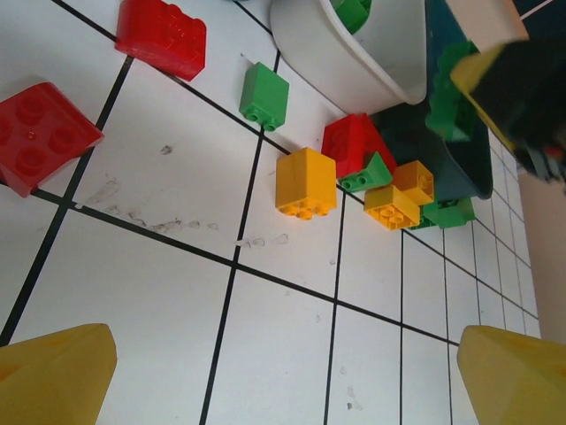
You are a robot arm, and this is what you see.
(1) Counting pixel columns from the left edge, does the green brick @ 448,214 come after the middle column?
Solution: Yes.
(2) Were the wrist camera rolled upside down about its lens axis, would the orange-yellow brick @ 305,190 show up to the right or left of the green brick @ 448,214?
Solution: Right.
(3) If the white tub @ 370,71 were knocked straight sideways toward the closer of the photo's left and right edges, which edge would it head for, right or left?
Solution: Right.
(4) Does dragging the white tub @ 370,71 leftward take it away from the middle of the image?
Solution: No.
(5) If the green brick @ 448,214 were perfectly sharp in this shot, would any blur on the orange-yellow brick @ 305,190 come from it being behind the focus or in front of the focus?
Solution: In front of the focus.
